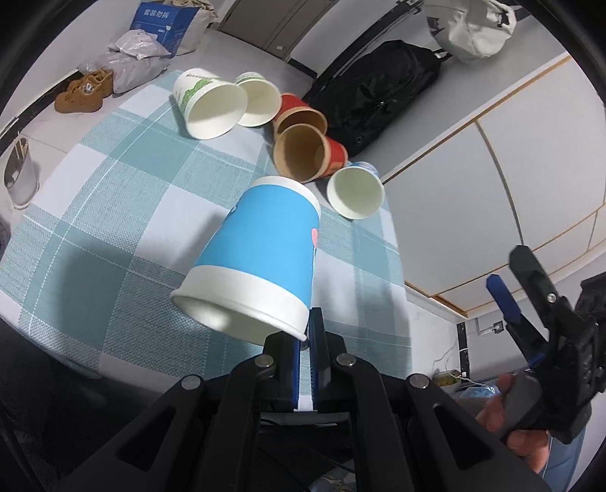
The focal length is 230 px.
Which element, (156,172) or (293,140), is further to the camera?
(293,140)

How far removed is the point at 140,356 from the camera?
108 millimetres

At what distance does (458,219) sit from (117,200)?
0.74 meters

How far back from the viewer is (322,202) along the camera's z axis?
286mm

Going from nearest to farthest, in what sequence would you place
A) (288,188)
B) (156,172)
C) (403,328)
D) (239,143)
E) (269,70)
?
(288,188)
(156,172)
(239,143)
(403,328)
(269,70)

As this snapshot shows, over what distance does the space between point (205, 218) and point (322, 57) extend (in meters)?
2.52

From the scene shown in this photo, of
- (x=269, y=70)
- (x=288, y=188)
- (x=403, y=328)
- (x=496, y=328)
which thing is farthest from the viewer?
(x=269, y=70)

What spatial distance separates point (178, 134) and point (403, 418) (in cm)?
27.8

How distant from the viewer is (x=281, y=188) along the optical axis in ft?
0.43

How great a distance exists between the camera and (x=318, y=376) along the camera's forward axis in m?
0.07

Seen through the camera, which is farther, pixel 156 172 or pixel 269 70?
pixel 269 70

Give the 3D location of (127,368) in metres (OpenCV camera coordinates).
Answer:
(-0.106, 0.067, 0.099)

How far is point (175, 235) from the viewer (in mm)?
157

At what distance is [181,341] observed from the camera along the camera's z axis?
130 millimetres

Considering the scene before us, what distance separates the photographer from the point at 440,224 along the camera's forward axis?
23.22 inches

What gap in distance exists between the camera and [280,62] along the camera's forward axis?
1.68m

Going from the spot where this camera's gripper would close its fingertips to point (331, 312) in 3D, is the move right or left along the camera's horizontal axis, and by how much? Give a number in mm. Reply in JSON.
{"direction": "right", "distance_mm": 28}

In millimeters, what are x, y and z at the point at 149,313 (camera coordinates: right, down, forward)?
(-98, 36, 123)

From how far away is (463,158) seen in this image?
1.309 ft

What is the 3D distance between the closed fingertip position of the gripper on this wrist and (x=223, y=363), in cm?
6.5

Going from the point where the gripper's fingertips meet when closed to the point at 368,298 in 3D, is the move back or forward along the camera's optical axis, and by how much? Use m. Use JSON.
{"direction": "forward", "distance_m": 0.127}

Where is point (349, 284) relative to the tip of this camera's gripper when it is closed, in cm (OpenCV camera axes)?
(5.1, -0.6, 11.9)

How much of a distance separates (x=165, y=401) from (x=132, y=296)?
0.10 metres

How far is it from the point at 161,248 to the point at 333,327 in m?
0.16

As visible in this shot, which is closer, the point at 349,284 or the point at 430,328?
the point at 349,284

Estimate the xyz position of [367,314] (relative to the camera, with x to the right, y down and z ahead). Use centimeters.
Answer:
(7.1, 6.2, 24.5)

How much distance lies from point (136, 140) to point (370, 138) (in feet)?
1.79
